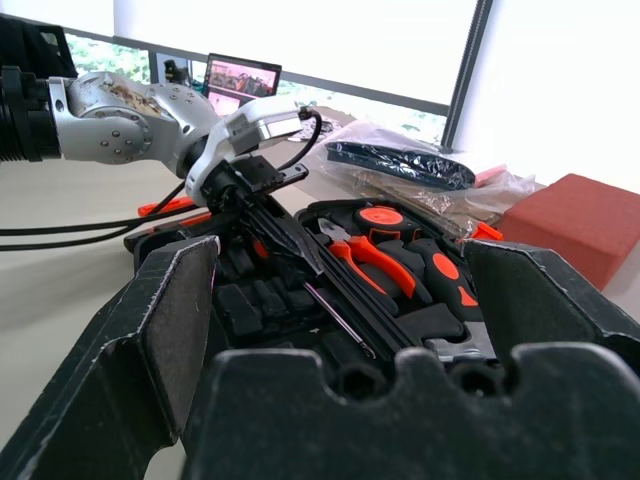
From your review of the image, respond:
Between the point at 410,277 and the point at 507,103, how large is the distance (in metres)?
0.721

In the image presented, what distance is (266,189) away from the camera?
29.1cm

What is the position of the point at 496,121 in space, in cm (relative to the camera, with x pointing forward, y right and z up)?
(88.8, 41.7, 26.9)

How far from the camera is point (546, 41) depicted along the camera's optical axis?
785 mm

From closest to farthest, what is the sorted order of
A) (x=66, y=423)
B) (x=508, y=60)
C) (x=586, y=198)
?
(x=66, y=423), (x=586, y=198), (x=508, y=60)

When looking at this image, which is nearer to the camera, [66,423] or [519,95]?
[66,423]

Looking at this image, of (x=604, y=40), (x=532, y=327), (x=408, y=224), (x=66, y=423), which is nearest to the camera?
(x=66, y=423)

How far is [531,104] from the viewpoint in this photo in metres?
0.830

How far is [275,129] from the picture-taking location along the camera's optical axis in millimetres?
250

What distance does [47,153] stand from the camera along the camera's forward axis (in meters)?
0.279

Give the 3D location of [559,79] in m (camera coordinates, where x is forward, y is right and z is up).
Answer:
(0.783, 0.498, 0.324)

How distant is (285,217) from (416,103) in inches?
32.01

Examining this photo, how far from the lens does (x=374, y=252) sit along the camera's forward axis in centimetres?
35.9

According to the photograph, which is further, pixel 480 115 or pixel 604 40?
pixel 480 115

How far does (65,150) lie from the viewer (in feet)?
0.904

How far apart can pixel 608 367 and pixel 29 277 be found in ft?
1.278

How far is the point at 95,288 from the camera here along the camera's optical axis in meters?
0.317

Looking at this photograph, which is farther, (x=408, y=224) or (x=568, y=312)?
(x=408, y=224)

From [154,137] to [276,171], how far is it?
0.095m

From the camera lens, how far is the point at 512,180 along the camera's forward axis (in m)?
0.576

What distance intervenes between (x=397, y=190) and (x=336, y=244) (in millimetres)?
165

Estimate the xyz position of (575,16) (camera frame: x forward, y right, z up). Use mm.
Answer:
(742, 502, 428)

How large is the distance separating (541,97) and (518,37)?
0.450ft
